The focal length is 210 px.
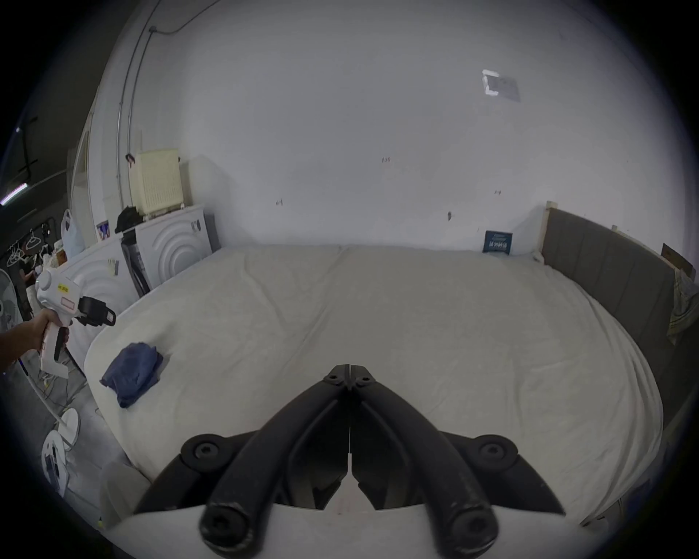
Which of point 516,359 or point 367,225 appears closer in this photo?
point 516,359

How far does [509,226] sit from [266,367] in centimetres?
128.1

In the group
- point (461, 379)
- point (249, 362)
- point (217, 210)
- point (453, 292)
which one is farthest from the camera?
point (217, 210)

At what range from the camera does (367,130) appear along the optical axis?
885 millimetres

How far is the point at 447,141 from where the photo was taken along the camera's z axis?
2.674 ft

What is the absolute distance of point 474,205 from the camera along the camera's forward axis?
3.024ft

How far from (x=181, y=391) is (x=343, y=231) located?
1049mm

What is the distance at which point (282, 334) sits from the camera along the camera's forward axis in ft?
1.57

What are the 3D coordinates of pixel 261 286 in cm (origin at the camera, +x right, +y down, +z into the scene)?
(-31.7, 2.6, 70.7)

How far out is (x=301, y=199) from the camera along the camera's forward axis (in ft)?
3.72

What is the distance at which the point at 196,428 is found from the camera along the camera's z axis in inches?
9.52

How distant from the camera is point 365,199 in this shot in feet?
3.46

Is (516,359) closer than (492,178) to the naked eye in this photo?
Yes

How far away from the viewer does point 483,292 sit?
595 millimetres

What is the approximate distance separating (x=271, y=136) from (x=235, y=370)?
1.24 m

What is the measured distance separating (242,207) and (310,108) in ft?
2.57

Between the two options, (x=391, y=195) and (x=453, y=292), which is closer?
(x=453, y=292)

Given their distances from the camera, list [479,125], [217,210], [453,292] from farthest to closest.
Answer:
[217,210]
[479,125]
[453,292]

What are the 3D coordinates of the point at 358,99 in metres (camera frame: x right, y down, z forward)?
(0.045, -0.940, 0.813)

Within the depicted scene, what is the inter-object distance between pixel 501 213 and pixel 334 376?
4.018 ft

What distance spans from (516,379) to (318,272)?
0.72 m

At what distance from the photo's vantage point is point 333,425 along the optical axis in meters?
0.07

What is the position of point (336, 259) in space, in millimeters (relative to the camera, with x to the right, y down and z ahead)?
(-56, -92, 924)
